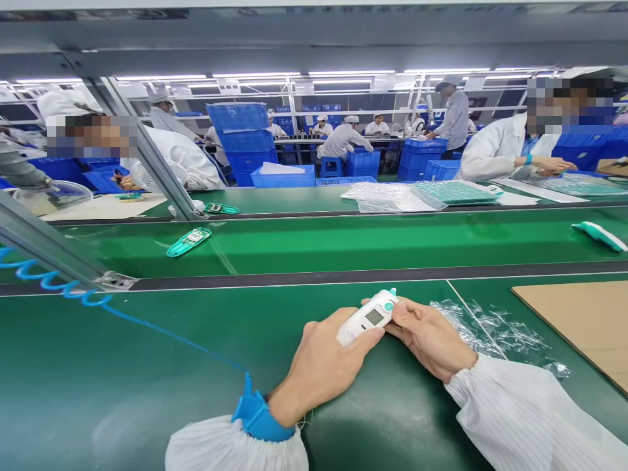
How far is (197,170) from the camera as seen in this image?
0.906m

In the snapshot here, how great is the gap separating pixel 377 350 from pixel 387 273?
176 millimetres

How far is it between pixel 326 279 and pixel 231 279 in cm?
19.6

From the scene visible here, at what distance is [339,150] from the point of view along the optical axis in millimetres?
2894

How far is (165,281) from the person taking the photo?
0.452 m

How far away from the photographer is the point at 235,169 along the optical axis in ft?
8.780

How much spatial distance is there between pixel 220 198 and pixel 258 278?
0.759 meters

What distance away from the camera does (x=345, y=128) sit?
2.632 meters

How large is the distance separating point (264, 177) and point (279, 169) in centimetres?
34.6

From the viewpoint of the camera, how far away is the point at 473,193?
0.692 m

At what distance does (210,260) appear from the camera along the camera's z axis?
0.853 meters

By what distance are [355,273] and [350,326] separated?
0.558ft

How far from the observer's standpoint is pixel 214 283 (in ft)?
1.410

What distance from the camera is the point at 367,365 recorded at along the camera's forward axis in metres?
0.267

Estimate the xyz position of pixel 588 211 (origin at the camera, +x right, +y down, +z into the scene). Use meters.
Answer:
(1.442, -0.171, 0.941)

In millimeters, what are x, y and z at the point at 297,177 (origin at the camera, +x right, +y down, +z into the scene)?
(-117, -594, 1588)

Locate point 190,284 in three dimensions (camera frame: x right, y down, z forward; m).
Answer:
(-0.247, 0.130, 0.433)
